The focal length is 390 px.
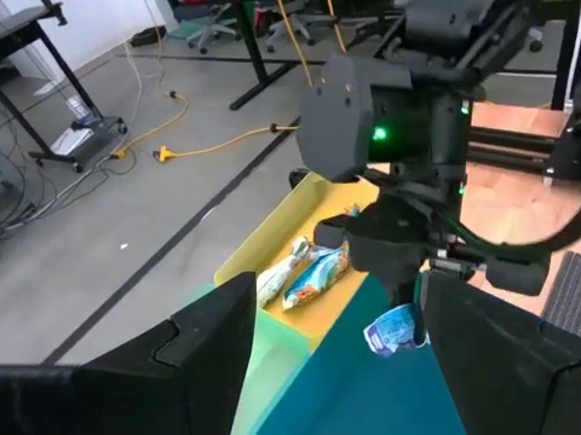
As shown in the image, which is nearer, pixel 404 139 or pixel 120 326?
pixel 404 139

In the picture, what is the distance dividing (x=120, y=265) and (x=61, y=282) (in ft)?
1.142

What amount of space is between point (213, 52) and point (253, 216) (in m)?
2.887

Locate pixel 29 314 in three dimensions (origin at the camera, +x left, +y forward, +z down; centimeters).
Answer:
(131.8, 196.8, 49.3)

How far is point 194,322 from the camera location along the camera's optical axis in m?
0.074

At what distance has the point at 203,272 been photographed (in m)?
1.859

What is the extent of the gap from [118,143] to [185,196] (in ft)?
4.007

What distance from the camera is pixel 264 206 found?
2.111 metres

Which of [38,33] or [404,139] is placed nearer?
[404,139]

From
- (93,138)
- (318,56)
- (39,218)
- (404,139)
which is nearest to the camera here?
(404,139)

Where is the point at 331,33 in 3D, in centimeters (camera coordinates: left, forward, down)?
(-39.3, 378.2, -178.6)

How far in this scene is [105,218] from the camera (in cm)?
244.7

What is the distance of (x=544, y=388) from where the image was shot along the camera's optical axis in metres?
0.058

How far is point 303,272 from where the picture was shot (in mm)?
541

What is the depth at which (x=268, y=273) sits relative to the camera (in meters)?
0.550

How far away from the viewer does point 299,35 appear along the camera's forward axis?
3880mm

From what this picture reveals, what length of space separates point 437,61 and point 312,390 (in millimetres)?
341

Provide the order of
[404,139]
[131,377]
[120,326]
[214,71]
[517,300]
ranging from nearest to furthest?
[131,377]
[404,139]
[517,300]
[120,326]
[214,71]

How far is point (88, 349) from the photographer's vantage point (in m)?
1.692

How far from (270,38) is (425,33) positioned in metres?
4.125

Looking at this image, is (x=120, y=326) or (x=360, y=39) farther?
(x=360, y=39)

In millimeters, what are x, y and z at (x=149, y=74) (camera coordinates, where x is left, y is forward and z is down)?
(1522, 4236, -1549)

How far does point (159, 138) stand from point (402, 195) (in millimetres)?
3071
